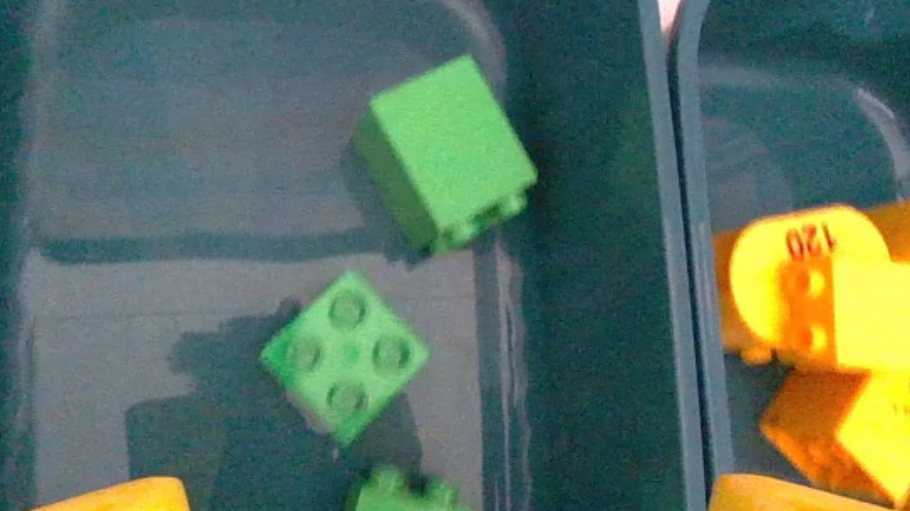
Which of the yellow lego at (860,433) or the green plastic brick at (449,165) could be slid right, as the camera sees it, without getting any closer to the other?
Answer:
the yellow lego
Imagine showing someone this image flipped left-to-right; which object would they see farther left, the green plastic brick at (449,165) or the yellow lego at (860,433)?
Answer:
the yellow lego
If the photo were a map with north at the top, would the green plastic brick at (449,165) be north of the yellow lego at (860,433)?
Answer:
yes
